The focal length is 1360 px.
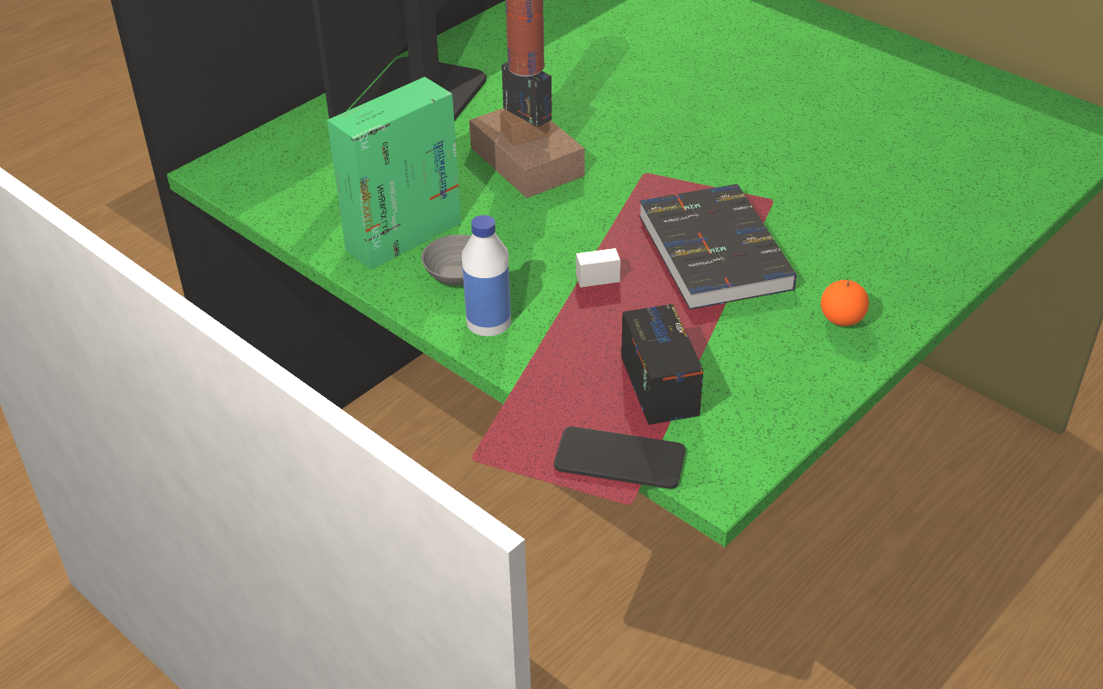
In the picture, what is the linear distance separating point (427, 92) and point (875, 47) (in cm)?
90.2

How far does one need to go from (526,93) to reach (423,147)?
0.715 feet

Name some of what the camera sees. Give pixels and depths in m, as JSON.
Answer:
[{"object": "book", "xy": [716, 246], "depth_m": 1.882}, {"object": "box", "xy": [527, 96], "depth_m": 1.985}]

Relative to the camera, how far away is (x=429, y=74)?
2.18m

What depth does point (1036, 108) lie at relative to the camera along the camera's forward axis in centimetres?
219.0

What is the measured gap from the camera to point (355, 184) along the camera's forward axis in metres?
1.81

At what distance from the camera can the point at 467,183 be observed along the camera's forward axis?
2.05 meters

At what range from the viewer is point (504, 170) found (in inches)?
80.73

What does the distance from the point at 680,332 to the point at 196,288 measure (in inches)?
36.83

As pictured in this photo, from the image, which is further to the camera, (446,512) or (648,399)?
(648,399)

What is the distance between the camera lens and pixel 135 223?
123.67 inches

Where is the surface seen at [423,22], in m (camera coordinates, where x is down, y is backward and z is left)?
(-0.501, -2.115, 0.199)

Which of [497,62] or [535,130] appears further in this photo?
[497,62]

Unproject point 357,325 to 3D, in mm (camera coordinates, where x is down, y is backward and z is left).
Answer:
(-37, -2590, 370)

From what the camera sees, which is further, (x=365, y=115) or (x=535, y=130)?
(x=535, y=130)

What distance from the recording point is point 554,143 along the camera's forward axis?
203.8 cm

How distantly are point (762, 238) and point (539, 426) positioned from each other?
0.46m

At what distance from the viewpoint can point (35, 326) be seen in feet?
5.72
